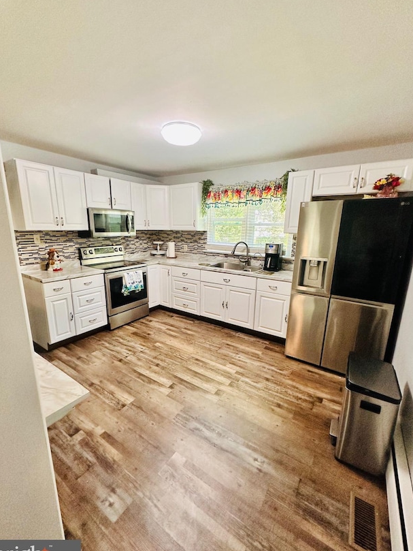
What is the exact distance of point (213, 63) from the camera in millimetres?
1311

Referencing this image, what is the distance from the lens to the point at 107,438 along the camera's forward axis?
5.20 ft

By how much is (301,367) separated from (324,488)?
1255 millimetres

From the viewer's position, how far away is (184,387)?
2115mm

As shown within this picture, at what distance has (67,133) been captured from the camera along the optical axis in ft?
7.66

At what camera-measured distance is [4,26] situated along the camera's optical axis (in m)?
1.08

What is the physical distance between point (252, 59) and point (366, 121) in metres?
1.30

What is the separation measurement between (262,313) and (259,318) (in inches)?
3.2

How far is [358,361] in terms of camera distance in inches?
64.0

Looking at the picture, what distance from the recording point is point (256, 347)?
114 inches

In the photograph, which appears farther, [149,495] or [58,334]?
[58,334]

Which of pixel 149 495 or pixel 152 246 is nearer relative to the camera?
pixel 149 495

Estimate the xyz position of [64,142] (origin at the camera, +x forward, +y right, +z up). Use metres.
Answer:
(2.60, -1.62, 1.52)

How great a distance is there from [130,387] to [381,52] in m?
2.88

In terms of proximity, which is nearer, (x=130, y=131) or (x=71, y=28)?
(x=71, y=28)

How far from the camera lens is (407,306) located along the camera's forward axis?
1930 mm

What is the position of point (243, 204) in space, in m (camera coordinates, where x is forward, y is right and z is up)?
(3.55, 0.57, 1.10)

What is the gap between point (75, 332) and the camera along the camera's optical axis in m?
2.84

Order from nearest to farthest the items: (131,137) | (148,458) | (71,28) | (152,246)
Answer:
(71,28) → (148,458) → (131,137) → (152,246)

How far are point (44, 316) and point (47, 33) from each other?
2.45 m

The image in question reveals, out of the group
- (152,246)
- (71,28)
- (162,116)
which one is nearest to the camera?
(71,28)

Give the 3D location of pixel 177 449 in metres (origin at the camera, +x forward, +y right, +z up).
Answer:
(1.52, -0.20, -1.20)

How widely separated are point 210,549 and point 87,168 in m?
4.15
